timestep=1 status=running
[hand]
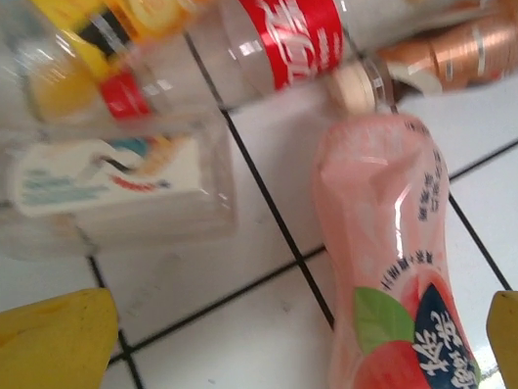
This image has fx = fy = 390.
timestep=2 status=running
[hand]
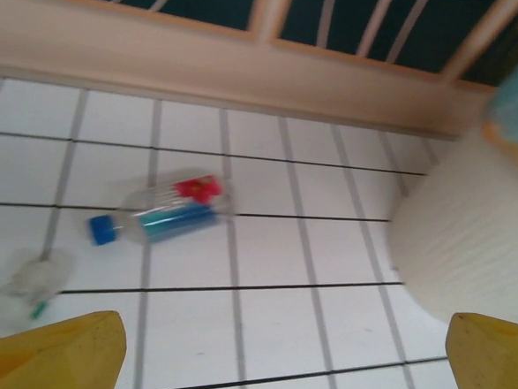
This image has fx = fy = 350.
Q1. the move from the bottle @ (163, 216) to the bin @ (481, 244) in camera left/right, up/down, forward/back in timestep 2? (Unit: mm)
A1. right by 345 millimeters; down by 26 millimeters; back by 65 millimeters

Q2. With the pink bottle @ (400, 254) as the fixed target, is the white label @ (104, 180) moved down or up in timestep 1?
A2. down

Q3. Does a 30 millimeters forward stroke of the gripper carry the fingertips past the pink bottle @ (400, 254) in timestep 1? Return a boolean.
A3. false

